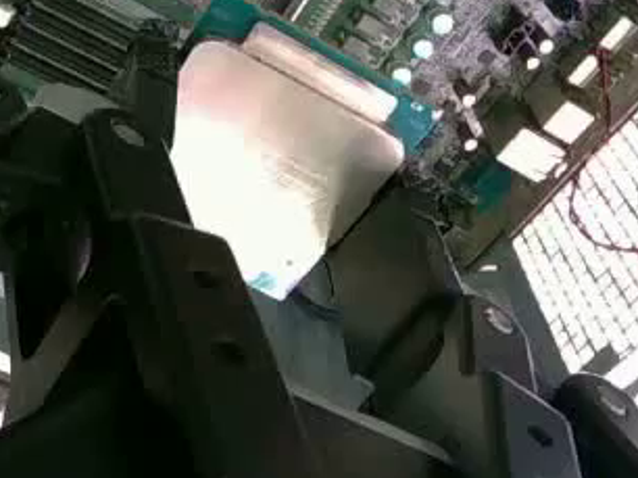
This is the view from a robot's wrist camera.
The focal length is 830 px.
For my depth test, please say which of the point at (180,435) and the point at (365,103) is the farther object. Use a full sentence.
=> Of the point at (180,435) and the point at (365,103), the one with the larger depth is the point at (365,103).
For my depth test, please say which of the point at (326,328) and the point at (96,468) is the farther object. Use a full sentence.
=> Of the point at (326,328) and the point at (96,468), the one with the larger depth is the point at (326,328).
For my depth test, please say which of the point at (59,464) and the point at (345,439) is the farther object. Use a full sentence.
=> Of the point at (59,464) and the point at (345,439), the one with the larger depth is the point at (345,439).
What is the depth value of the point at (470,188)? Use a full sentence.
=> The distance between the lens and the point at (470,188) is 381 mm.
